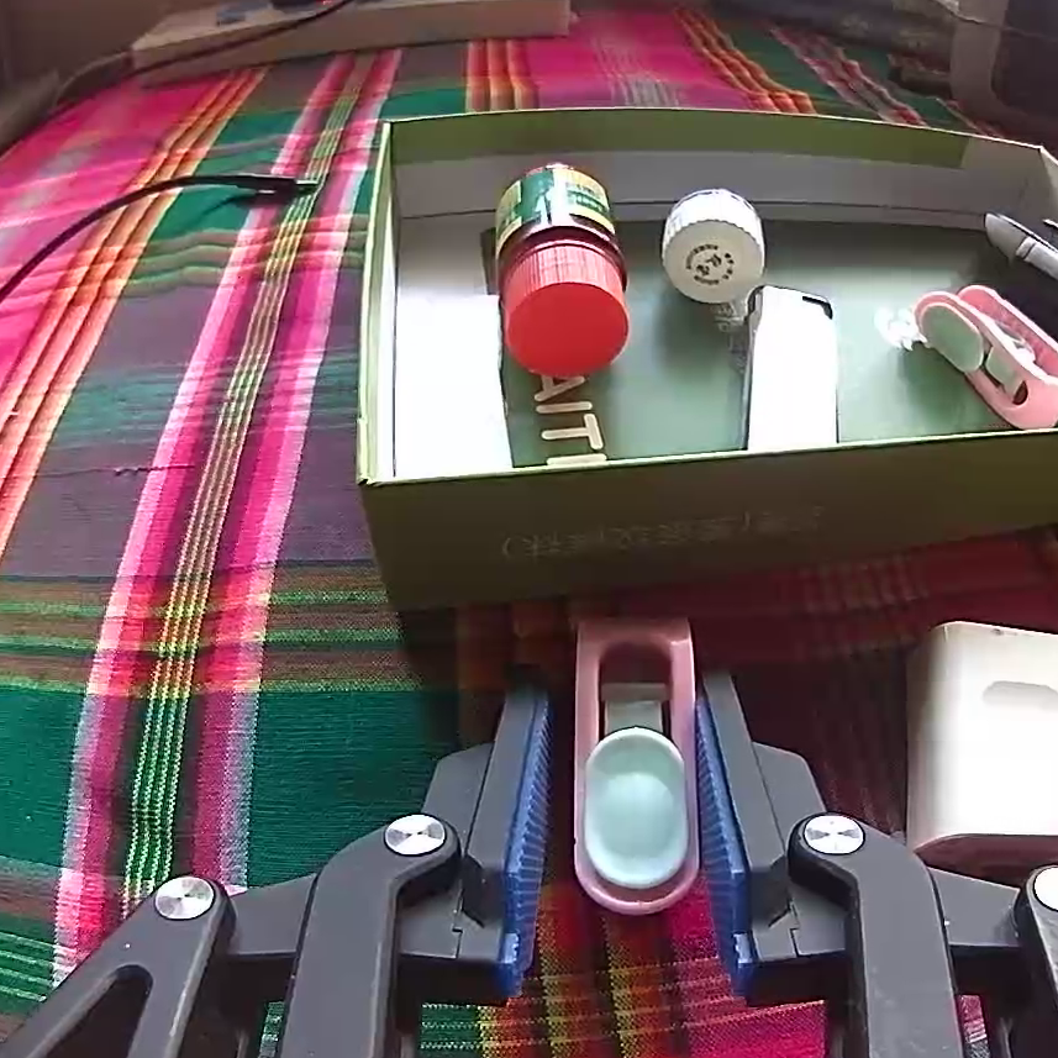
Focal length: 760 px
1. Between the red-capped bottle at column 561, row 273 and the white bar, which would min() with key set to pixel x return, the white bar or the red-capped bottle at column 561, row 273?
the red-capped bottle
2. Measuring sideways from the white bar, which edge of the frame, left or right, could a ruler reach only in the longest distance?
left
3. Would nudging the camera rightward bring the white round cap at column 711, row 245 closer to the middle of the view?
yes
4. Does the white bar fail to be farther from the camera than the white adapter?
no
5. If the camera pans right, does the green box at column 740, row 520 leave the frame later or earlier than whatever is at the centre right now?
later
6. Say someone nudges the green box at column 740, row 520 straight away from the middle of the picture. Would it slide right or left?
right
